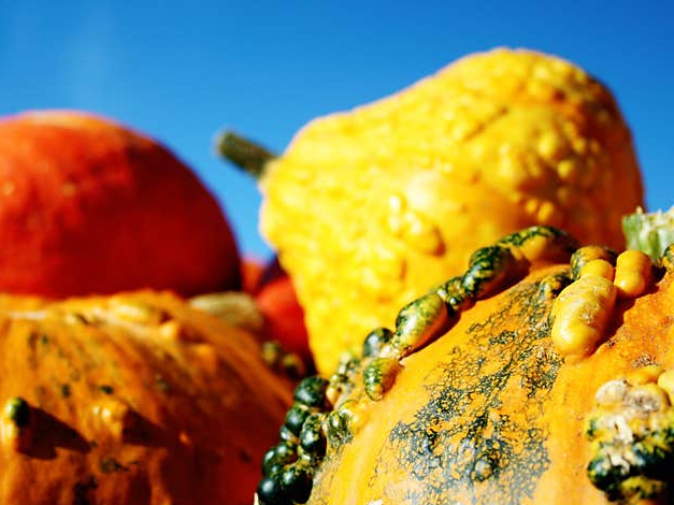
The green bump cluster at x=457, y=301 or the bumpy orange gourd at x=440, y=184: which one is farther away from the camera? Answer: the bumpy orange gourd
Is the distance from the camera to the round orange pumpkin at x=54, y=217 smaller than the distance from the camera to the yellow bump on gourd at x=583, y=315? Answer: no
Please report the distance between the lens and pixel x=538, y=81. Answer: 48.9 cm
